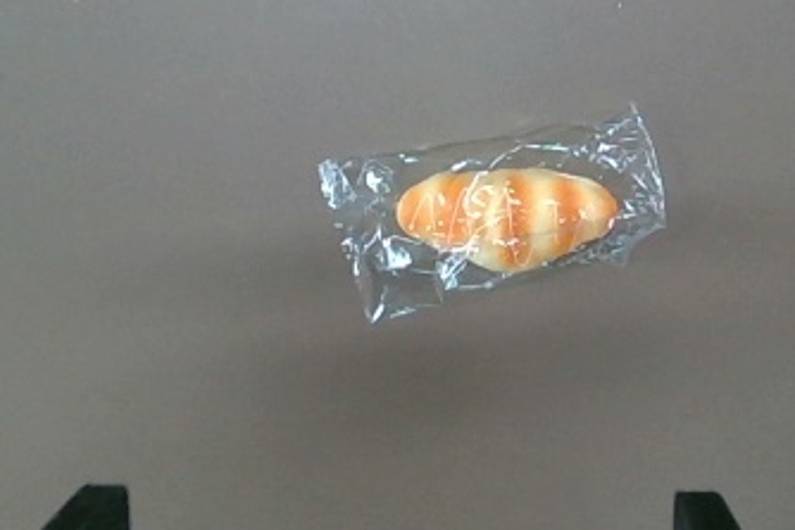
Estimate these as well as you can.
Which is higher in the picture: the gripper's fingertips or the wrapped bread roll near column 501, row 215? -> The wrapped bread roll near column 501, row 215
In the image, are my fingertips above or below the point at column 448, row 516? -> Above
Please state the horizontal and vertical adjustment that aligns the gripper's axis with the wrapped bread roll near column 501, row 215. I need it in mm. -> Right: 36 mm / down: 41 mm
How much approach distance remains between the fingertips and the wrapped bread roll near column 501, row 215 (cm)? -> 37.3 cm
